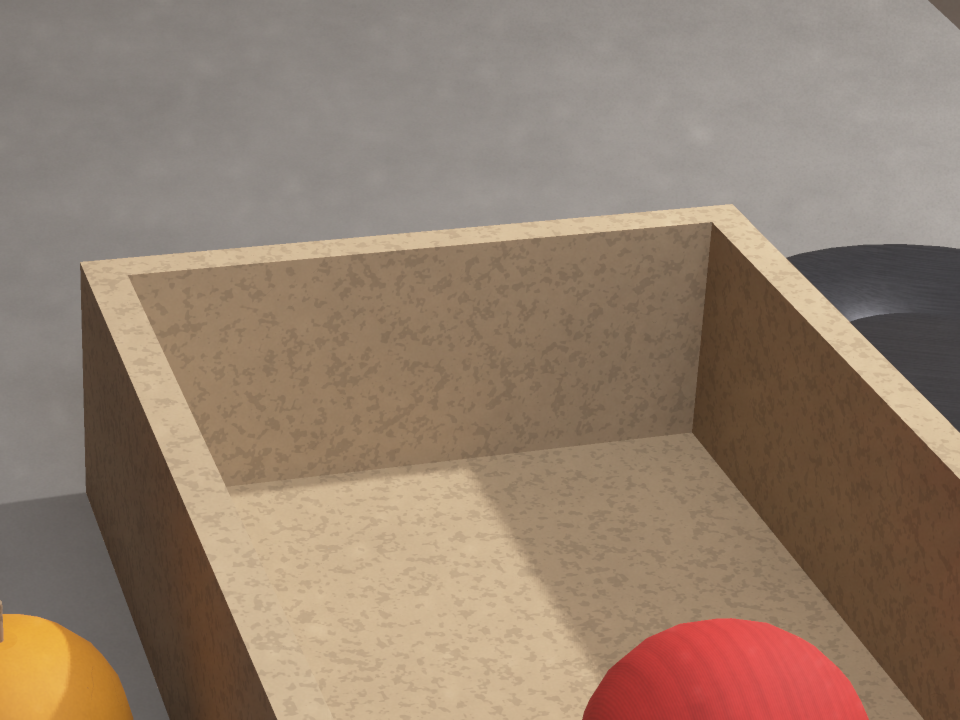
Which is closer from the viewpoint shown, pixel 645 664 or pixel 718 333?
pixel 645 664

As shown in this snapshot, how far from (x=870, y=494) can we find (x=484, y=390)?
13.7 centimetres

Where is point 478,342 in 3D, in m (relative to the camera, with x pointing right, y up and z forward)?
(0.000, 0.005, 0.767)

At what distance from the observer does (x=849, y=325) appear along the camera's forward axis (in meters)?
0.71

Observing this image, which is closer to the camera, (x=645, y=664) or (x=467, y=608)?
(x=645, y=664)

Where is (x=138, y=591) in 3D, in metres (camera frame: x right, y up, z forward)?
(-0.091, -0.062, 0.688)

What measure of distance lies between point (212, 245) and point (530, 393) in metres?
0.19

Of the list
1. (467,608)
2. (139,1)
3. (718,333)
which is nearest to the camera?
(467,608)

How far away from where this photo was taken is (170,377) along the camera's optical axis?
0.67 m

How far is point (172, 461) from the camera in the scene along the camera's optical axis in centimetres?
62.8

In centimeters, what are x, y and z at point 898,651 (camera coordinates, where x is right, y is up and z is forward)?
(11.1, -7.7, 68.2)

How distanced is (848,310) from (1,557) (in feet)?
1.03

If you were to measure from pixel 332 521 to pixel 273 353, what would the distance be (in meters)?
0.05

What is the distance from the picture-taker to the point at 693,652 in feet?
1.86

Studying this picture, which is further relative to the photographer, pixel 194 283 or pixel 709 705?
pixel 194 283

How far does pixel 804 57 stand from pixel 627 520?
1.388ft

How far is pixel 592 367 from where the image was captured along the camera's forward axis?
2.572ft

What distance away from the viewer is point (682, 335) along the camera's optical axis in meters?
0.79

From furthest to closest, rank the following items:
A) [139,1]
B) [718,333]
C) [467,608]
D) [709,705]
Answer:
[139,1] > [718,333] > [467,608] > [709,705]

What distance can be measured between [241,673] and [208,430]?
0.20 meters

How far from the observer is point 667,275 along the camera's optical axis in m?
0.78

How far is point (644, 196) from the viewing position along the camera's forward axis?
980 millimetres

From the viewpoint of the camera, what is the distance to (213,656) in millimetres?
594
